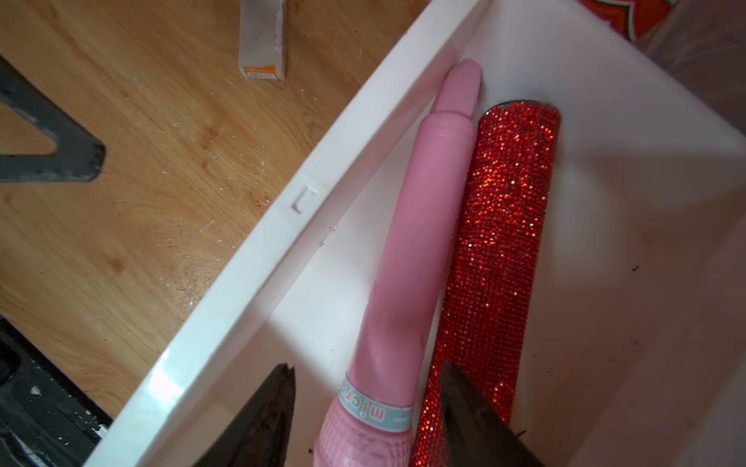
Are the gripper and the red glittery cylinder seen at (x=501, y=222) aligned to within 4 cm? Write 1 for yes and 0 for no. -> 0
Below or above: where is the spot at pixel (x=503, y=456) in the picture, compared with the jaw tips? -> below
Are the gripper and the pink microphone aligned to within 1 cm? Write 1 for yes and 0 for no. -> 0
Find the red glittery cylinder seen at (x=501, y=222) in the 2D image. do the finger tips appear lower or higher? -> lower
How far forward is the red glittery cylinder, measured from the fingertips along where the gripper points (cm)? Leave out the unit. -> 5.1
